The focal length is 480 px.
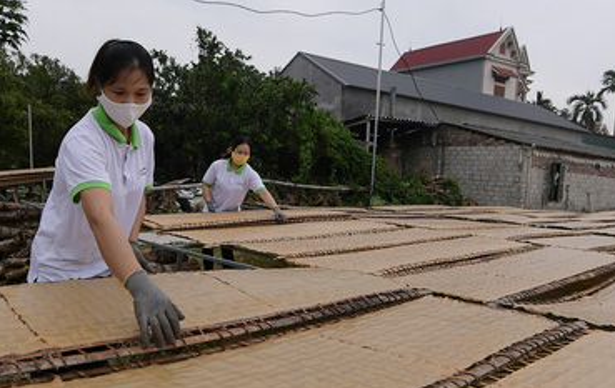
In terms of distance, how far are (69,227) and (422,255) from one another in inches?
64.3

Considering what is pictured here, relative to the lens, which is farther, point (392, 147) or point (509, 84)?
point (509, 84)

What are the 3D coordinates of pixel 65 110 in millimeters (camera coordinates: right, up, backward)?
(-5628, 1900, -11753)

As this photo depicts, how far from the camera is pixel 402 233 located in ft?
10.6

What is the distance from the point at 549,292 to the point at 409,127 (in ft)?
43.1

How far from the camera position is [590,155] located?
14350 mm

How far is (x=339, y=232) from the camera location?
3.12m

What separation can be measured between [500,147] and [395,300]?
12857mm

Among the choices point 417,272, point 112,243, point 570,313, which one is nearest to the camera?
point 112,243

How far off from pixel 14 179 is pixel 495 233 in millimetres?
4834

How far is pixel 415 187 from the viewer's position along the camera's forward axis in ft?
41.5

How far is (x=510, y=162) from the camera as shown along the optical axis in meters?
13.1

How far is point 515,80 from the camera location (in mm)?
26785

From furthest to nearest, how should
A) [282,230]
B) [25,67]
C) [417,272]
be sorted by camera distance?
[25,67] → [282,230] → [417,272]

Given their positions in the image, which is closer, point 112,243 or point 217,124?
point 112,243

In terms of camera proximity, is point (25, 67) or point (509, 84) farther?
point (509, 84)

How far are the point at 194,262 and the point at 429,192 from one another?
969 centimetres

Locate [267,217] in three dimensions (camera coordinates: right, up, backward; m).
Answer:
(-0.28, -0.17, -3.43)

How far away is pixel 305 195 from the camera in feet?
33.3

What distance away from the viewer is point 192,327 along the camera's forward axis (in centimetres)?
115

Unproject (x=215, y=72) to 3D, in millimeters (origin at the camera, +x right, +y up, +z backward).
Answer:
(-1950, 2578, -10762)

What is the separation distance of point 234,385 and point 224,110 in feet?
33.3

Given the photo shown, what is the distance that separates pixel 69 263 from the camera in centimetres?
166
